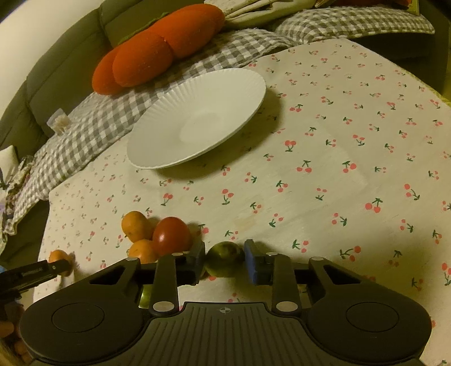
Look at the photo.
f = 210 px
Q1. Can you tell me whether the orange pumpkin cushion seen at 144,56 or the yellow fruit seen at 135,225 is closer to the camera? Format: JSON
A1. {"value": "yellow fruit"}

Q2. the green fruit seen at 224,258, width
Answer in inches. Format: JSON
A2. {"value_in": 0.9}

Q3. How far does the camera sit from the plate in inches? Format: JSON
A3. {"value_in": 12.0}

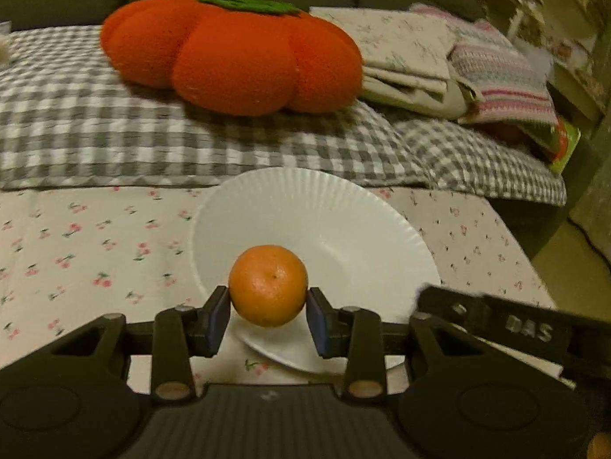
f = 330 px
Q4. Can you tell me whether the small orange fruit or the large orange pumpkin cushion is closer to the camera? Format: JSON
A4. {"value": "small orange fruit"}

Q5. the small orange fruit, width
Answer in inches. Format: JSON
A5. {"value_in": 1.4}

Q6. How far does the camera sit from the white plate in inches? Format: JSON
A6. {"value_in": 11.7}

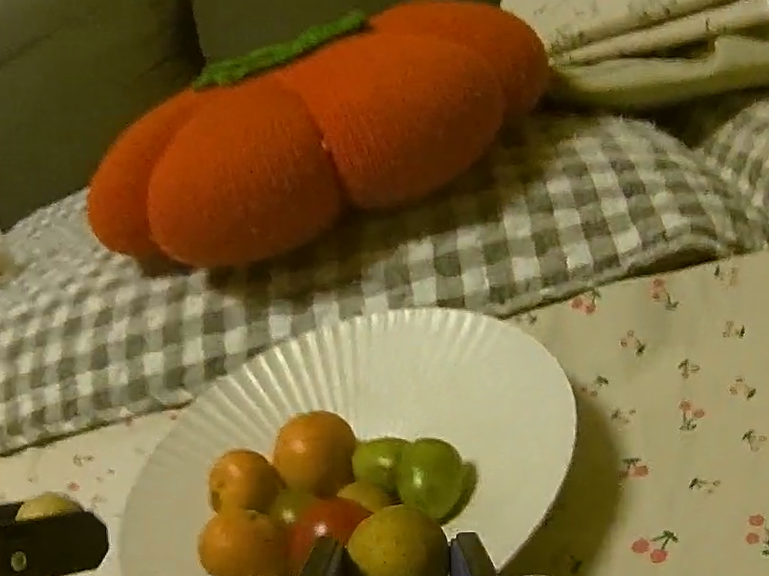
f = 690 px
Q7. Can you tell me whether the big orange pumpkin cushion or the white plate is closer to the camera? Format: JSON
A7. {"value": "white plate"}

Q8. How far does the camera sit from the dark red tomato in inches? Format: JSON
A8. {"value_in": 10.0}

